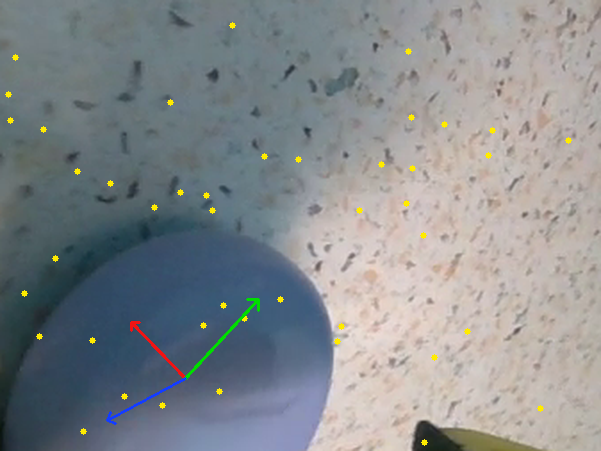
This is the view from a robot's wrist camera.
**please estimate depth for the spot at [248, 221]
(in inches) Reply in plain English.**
Estimated at 4.3 in.

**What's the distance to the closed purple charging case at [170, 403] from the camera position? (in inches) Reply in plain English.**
About 3.2 in from the camera.

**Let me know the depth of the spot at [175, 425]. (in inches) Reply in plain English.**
Its depth is about 3.3 in.

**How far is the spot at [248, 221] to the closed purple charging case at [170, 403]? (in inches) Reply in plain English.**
Close to 1.4 in.

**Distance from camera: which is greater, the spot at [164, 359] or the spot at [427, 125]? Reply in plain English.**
I'd go with the spot at [427, 125].

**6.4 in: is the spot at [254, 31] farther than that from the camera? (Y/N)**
N

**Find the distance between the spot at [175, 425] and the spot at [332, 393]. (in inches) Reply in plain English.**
About 2.4 in apart.

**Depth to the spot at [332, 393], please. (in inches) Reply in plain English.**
Depth: 5.5 in.

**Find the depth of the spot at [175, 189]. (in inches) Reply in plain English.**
Its depth is about 3.8 in.

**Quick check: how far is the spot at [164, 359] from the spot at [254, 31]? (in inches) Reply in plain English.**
roughly 1.8 in

